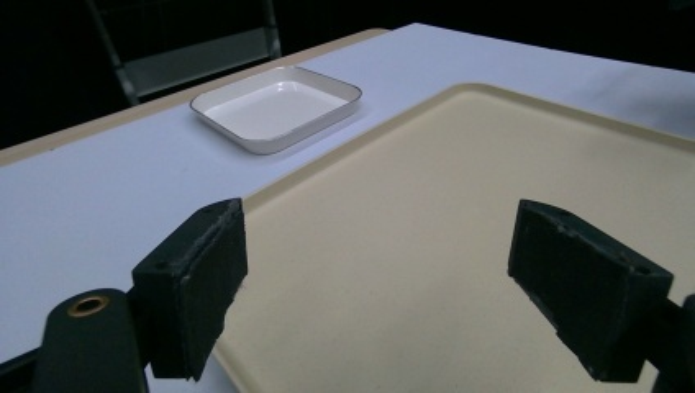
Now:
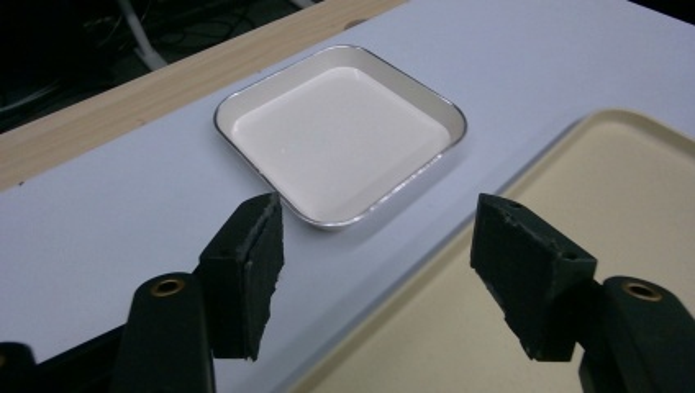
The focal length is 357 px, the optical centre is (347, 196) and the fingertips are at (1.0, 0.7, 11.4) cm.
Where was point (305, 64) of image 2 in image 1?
[256, 78]
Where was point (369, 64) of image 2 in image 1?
[302, 76]
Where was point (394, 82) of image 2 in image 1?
[317, 83]
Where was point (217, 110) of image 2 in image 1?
[192, 100]
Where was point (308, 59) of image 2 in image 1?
[259, 75]
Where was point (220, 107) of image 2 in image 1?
[194, 99]
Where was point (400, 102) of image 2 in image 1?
[321, 93]
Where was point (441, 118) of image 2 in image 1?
[346, 96]
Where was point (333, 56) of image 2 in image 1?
[277, 75]
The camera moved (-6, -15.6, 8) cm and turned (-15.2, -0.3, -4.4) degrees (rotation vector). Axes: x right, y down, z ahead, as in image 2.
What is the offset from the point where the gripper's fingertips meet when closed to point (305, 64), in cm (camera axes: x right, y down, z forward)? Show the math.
Match in image 1: (256, 78)
Lens distortion: small
With the camera's turn undone = (256, 78) rotated by (15.2, 0.3, 4.4) degrees = (260, -48)
Shift in y = -48 - 64 = -112 px
Pixels from centre = -48 - 196 = -244 px
Depth = (focal length × move down - pixels from centre × move ahead) / shift = (357 × (-15.6) - (-244) × 8) / (-112) = (-5569.2 - (-1952)) / (-112) = -3617.2 / (-112) = 32.3 cm
Right of the camera = (x - centre x) × depth / focal length = (305 - 347) × 32.3 / 357 = -3.8 cm
Down from the camera = (y - centre y) × depth / focal length = (64 - 196) × 32.3 / 357 = -11.9 cm
From the fingertips = (right, down, depth) - fingertips = (-3.8, -11.9, 32.3) - (1.0, 0.7, 11.4) = (-4.8, -12.6, 20.9) cm
Would closing now pinch that exact spot? no
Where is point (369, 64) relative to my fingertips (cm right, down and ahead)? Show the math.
Match in image 1: (302, 76)
Lens distortion: small
With the camera's turn undone = (302, 76) rotated by (15.2, 0.3, 4.4) degrees = (312, -46)
Shift in y = -46 - 64 = -110 px
Pixels from centre = -46 - 196 = -242 px
Depth = (focal length × move down - pixels from centre × move ahead) / shift = (357 × (-15.6) - (-242) × 8) / (-110) = (-5569.2 - (-1936)) / (-110) = -3633.2 / (-110) = 33.0 cm
Right of the camera = (x - centre x) × depth / focal length = (369 - 347) × 33.0 / 357 = 2.0 cm
Down from the camera = (y - centre y) × depth / focal length = (64 - 196) × 33.0 / 357 = -12.2 cm
From the fingertips = (right, down, depth) - fingertips = (2.0, -12.2, 33.0) - (1.0, 0.7, 11.4) = (1.0, -12.9, 21.6) cm
Would closing now pinch that exact spot? no
